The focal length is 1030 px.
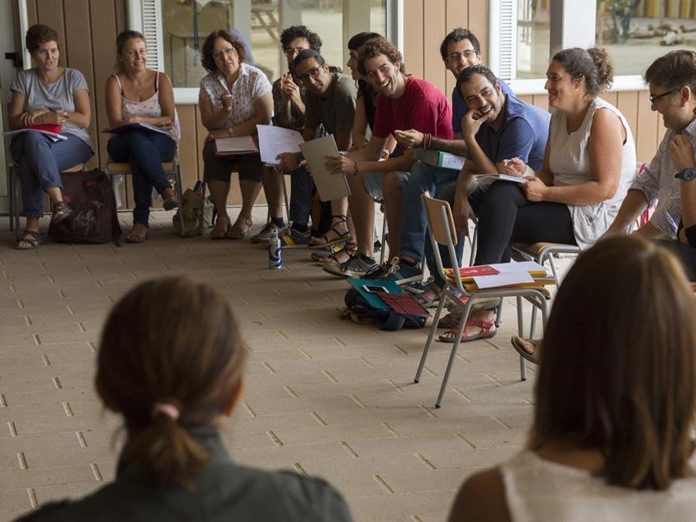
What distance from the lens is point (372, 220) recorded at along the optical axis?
5395 millimetres

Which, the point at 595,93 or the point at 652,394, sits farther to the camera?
the point at 595,93

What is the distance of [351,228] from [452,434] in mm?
2780

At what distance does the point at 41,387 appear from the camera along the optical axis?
3.65m

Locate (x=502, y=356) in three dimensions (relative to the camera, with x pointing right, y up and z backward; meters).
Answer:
(0.59, -0.37, -3.96)

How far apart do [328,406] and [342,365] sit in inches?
18.2

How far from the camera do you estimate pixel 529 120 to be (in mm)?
4434

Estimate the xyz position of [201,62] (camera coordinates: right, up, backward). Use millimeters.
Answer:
(-998, 1353, -6995)

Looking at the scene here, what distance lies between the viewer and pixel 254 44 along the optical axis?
7437 millimetres

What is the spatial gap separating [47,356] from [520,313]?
6.04ft

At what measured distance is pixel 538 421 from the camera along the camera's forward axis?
3.98 feet

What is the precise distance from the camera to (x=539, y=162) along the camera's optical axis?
181 inches

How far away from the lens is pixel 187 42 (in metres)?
7.26

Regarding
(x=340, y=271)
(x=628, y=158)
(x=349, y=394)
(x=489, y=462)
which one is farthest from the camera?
(x=340, y=271)

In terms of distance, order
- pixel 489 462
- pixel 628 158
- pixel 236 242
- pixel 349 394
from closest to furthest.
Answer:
1. pixel 489 462
2. pixel 349 394
3. pixel 628 158
4. pixel 236 242

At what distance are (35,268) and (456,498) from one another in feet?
15.6

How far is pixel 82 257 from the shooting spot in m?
5.87

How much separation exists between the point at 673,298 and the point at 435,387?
2.52 meters

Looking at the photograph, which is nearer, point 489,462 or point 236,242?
point 489,462

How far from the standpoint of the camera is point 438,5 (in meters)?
7.56

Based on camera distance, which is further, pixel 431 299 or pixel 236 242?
pixel 236 242

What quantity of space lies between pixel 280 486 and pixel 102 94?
6318mm

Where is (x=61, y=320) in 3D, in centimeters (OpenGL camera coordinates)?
(-127, -26, -456)
